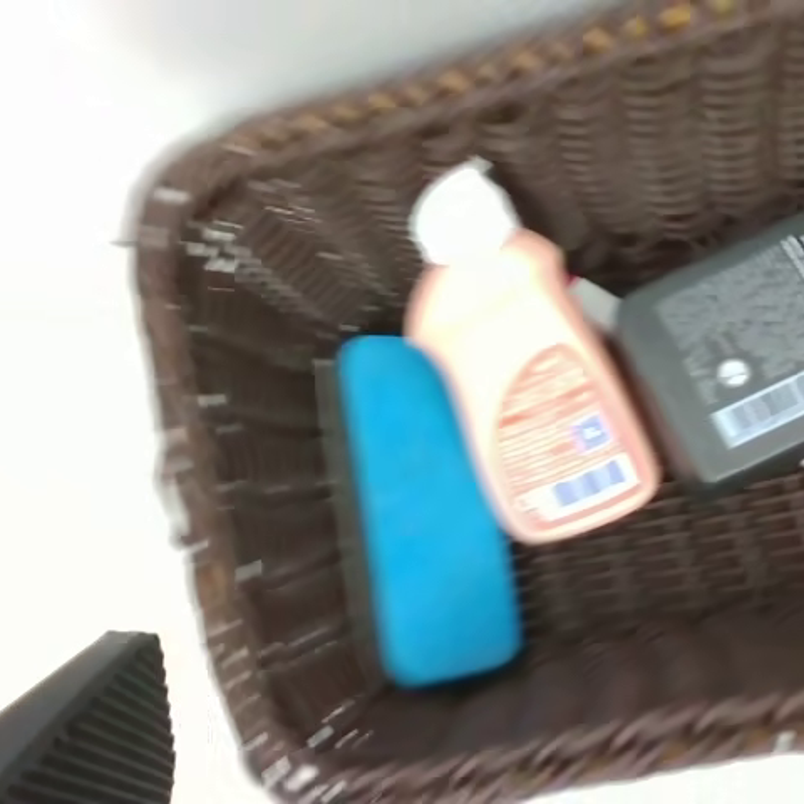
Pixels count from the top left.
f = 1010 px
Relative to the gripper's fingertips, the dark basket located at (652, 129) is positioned 2 inches right, 1 inch up and 8 inches forward.
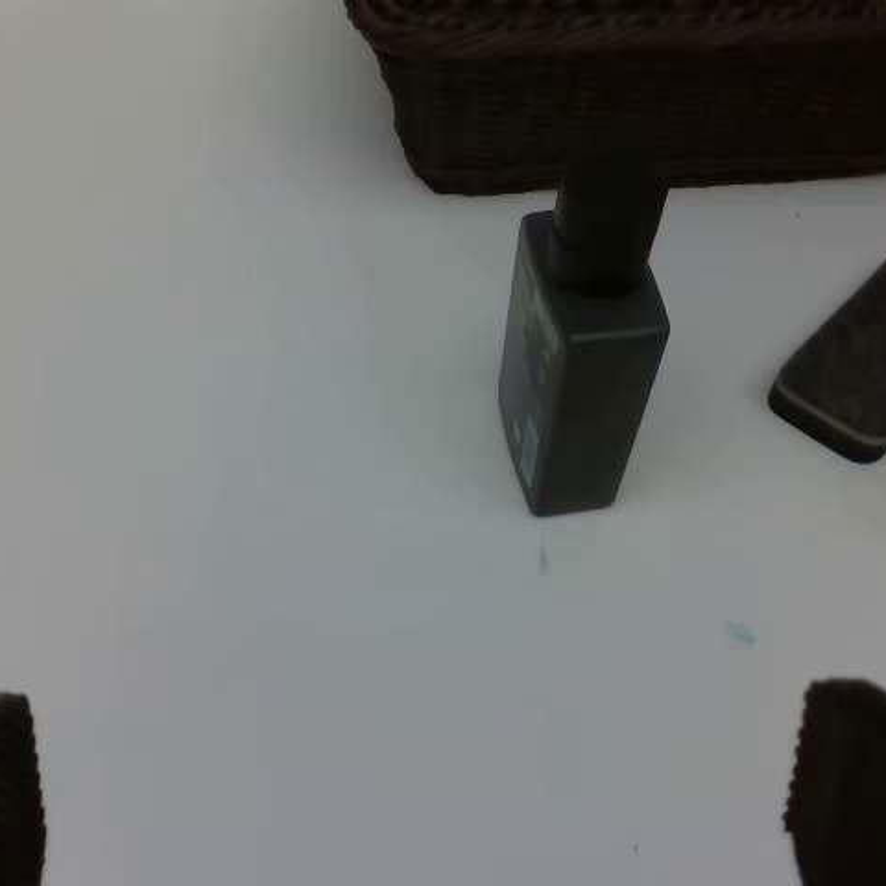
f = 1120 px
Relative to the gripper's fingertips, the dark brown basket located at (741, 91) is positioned 6 inches right, 1 inch up and 15 inches forward.
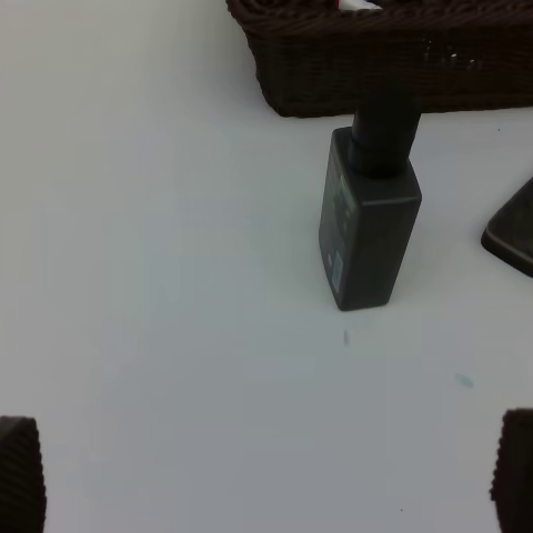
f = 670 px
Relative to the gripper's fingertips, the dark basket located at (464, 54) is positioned 6 inches right, 1 inch up and 15 inches forward.
